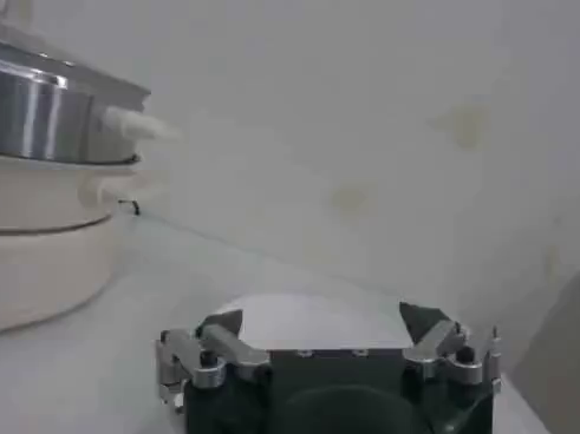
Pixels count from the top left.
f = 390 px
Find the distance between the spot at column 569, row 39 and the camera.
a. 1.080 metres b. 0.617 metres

b. 0.617 metres

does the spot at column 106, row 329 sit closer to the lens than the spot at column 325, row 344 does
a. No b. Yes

b. Yes

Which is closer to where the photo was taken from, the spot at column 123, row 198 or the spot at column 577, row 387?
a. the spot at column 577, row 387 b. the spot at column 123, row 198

b. the spot at column 123, row 198

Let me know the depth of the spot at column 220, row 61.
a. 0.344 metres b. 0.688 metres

b. 0.688 metres

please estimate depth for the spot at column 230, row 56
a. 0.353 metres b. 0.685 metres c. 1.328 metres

b. 0.685 metres

